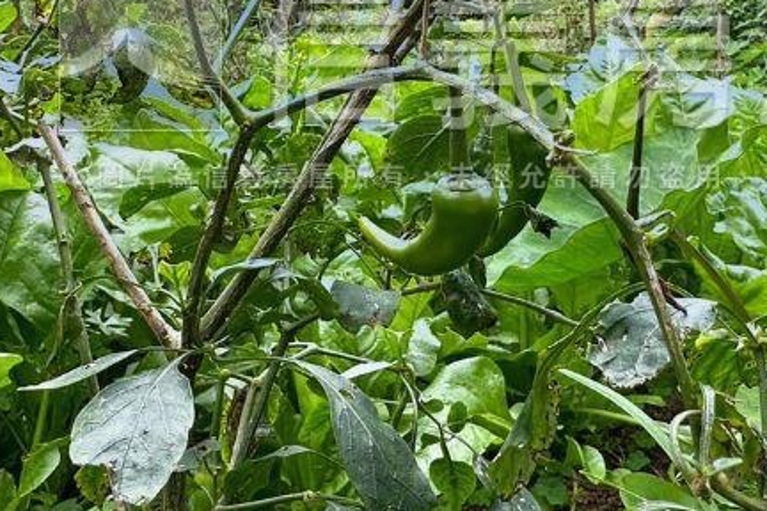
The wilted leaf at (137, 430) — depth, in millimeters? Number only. 405
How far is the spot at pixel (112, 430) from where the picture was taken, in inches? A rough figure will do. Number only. 16
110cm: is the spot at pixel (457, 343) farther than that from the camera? no
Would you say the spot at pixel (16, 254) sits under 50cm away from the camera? no
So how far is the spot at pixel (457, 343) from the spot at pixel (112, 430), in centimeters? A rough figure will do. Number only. 47
